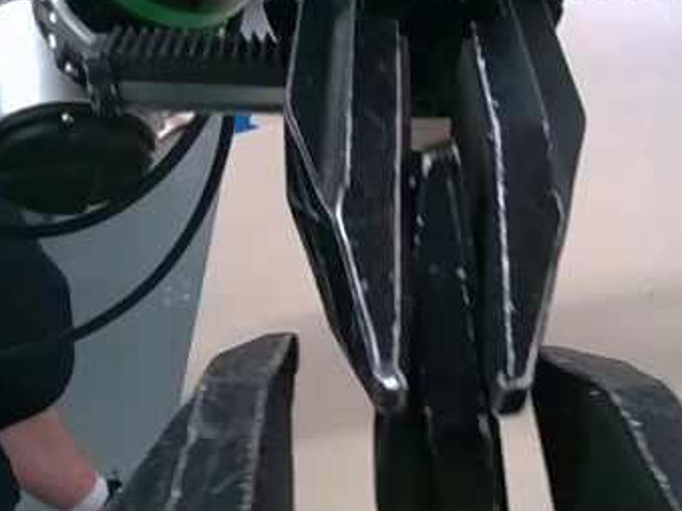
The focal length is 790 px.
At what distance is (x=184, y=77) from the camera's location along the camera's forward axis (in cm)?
15.9

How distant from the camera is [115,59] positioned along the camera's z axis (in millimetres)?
159

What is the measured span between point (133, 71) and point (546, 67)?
89 millimetres

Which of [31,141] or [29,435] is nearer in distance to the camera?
[31,141]

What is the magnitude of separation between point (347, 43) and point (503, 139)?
0.085 feet

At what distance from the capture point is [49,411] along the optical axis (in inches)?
39.38

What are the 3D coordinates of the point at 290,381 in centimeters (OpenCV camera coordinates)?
(-0.5, 1.4, 8.6)

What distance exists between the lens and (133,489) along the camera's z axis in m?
0.065

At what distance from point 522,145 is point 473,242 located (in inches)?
0.59

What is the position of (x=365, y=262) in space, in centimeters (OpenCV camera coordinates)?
(0.3, 0.1, 8.5)

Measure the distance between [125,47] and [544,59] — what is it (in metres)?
0.092

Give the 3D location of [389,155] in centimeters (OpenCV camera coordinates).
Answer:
(0.6, -1.2, 9.4)

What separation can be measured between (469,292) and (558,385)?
0.014 m

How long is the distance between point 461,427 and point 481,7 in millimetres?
63

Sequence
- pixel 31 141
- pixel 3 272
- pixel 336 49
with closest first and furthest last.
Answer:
pixel 336 49, pixel 31 141, pixel 3 272

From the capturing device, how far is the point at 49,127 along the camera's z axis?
261 millimetres

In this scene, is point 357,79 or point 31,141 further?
point 31,141

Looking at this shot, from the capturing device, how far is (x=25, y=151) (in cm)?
26.4

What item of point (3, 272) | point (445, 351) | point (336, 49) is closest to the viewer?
point (445, 351)

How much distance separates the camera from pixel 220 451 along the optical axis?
2.70 inches

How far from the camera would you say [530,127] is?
0.098 m

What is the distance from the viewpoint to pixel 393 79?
103 millimetres
